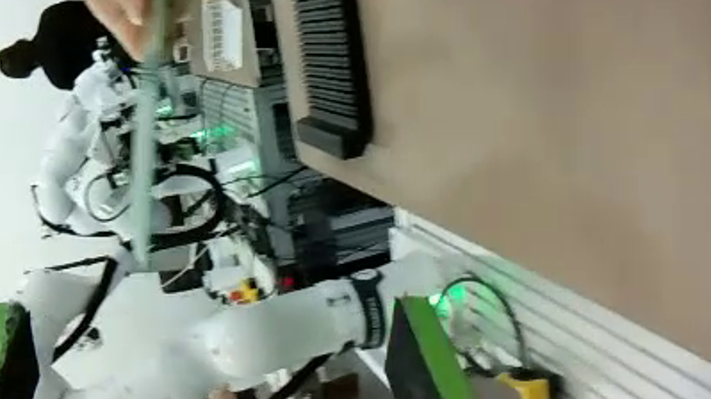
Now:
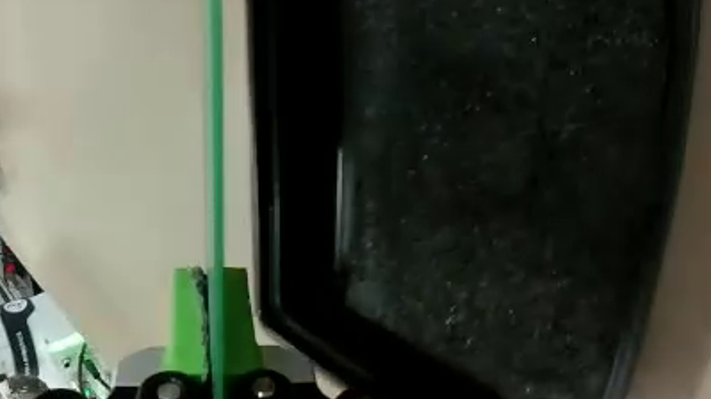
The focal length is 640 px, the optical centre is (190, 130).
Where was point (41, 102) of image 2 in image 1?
[465, 29]
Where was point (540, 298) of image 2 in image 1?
out of view
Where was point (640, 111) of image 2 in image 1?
out of view
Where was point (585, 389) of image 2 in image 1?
out of view
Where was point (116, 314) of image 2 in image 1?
[558, 204]
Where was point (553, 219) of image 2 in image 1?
out of view
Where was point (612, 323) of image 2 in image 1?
out of view
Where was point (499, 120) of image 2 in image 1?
out of view
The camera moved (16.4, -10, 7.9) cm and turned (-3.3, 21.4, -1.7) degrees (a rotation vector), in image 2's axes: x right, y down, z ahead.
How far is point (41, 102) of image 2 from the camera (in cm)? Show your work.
In image 1: (465, 29)
Lens distortion: too large to triangulate
Depth by eye ≈ 52.2 cm
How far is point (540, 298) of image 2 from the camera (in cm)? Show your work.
In image 1: out of view, so can't triangulate
Depth by eye ≈ 14.1 cm
